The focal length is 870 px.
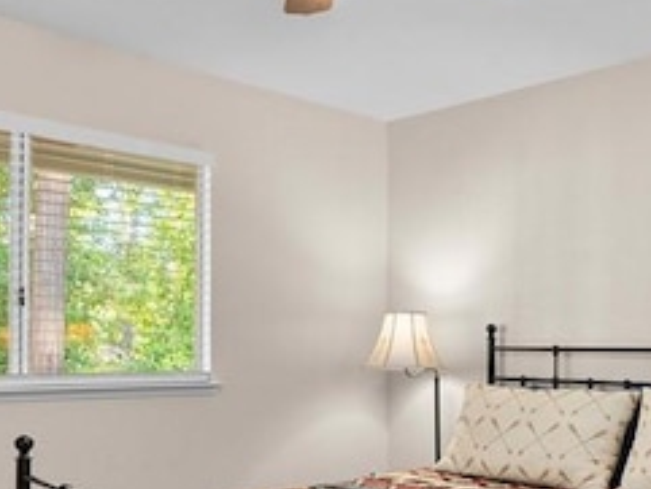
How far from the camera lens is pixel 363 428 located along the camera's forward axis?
486 cm

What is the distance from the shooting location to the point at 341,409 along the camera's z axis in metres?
4.77

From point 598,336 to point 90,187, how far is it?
2.35 m

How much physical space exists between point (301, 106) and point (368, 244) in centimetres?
83

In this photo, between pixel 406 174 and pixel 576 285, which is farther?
pixel 406 174

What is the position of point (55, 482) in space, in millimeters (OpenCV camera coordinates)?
(-1074, 986, 3757)

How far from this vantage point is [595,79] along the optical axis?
401 centimetres

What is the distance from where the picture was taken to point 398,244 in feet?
16.4

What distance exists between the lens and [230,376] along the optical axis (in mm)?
4371

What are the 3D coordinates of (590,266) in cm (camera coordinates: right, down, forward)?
(125, 10, 394)

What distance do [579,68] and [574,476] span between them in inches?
76.9

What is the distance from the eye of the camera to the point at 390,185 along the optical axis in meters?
5.11

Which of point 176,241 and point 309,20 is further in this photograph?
point 176,241

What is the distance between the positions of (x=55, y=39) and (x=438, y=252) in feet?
6.72

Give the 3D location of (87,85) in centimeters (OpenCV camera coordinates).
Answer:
(-97, -66, 408)

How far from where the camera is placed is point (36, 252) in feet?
12.9

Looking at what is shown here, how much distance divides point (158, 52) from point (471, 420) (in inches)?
84.0

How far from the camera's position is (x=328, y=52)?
4.03 m

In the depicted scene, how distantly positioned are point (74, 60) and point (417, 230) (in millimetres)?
1879

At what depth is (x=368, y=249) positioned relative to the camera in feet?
16.4
